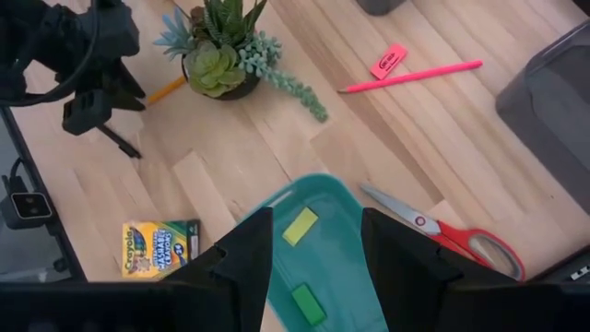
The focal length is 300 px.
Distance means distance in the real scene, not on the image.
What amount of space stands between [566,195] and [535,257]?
7.6 centimetres

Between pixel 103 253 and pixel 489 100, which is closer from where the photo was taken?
pixel 489 100

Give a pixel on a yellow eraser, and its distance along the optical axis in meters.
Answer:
[300, 226], 0.372 meters

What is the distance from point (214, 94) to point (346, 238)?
0.232 metres

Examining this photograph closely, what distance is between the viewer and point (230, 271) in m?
0.062

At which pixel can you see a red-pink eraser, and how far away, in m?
[388,61], 0.376 m

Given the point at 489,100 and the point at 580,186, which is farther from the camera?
the point at 489,100

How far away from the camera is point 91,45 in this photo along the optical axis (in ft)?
1.112

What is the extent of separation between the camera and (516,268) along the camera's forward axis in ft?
1.060

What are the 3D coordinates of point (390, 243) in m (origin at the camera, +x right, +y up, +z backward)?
(0.027, -0.020, -0.083)

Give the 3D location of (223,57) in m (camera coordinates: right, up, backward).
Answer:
(-0.078, 0.128, -0.342)

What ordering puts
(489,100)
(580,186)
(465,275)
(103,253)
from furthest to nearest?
(103,253) > (489,100) > (580,186) > (465,275)

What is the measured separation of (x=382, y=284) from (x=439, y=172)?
0.997 feet

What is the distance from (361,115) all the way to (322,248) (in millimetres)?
173

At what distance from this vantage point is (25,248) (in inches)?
18.15

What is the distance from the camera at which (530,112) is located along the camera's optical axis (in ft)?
0.959

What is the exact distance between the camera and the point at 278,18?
16.50 inches

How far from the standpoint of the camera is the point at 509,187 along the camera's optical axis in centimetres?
33.6

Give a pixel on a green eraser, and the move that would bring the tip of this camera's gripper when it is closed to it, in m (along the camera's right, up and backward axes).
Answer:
(304,302), offset (0.005, -0.142, -0.251)

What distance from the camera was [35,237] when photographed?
45.8 cm
